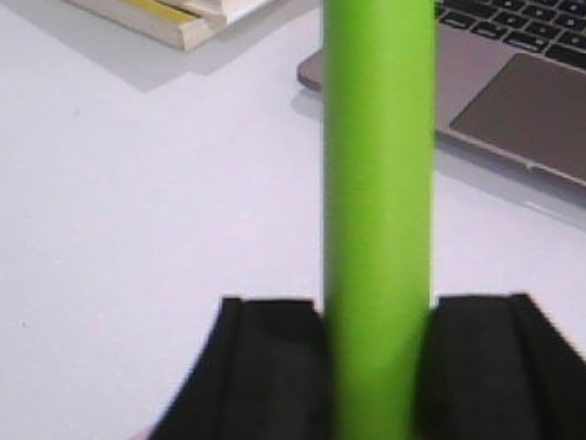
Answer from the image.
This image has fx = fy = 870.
Q1. For the spot at (x=84, y=272) and the spot at (x=235, y=350), which is farther from the camera?
A1. The spot at (x=84, y=272) is the more distant one.

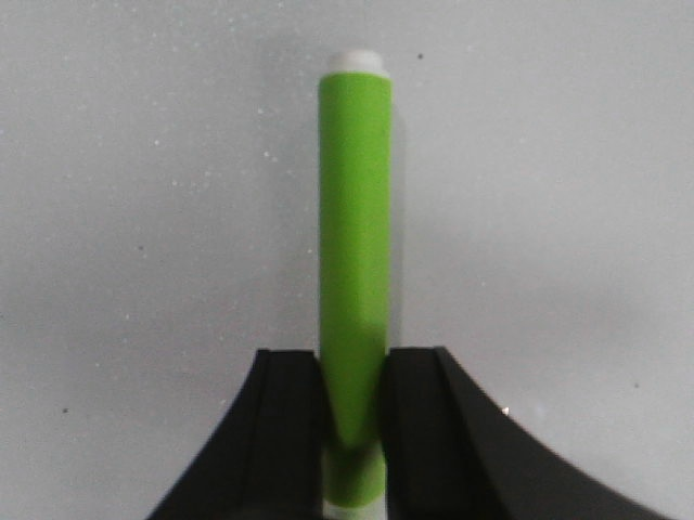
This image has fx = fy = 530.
Q2. For the spot at (x=264, y=404) and the spot at (x=479, y=55), which is farther from the camera?
A2. The spot at (x=479, y=55) is the more distant one.

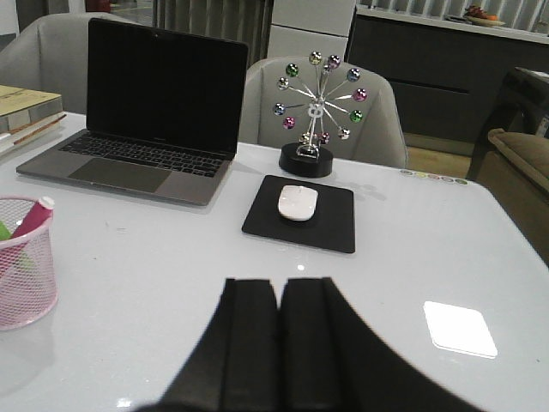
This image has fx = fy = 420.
Q3. For the spot at (x=82, y=252) and the spot at (x=113, y=211), which is farther from the camera?
A3. The spot at (x=113, y=211) is the more distant one.

